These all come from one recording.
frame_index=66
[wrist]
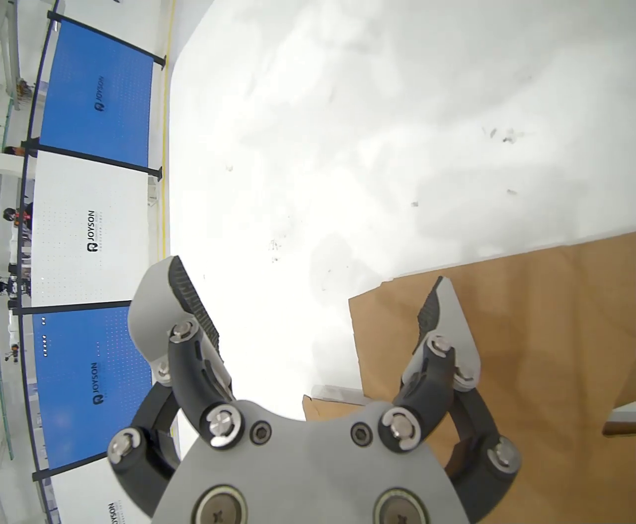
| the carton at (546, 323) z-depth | 106 mm. |
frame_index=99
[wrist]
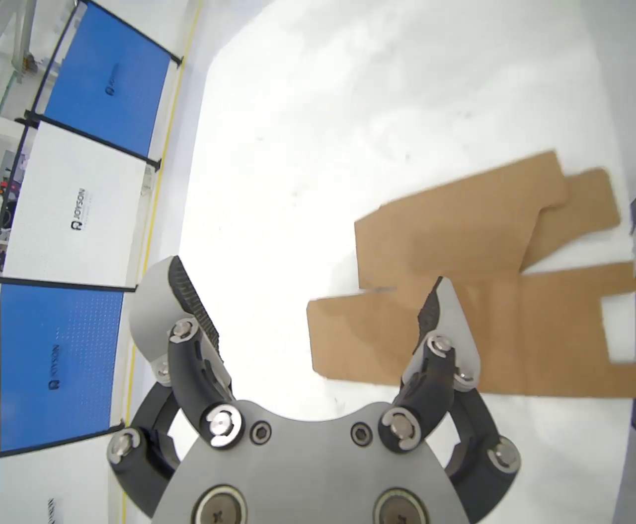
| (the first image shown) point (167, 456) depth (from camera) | 69 mm. |
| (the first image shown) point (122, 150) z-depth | 2234 mm. |
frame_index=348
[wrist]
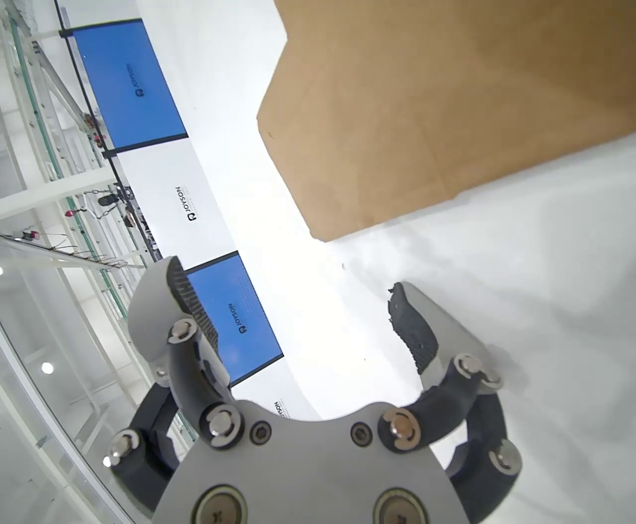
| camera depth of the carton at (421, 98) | 72 mm. |
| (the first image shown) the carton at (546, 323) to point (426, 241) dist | 70 mm. |
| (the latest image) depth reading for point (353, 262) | 144 mm. |
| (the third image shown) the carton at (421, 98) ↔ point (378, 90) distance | 18 mm. |
